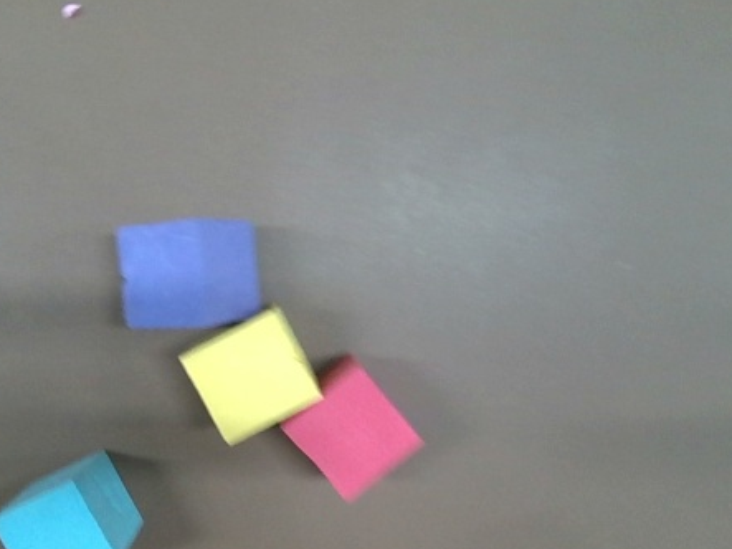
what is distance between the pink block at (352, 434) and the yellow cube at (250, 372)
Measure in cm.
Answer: 7 centimeters
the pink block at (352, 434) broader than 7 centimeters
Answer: no
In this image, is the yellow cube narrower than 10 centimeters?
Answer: yes
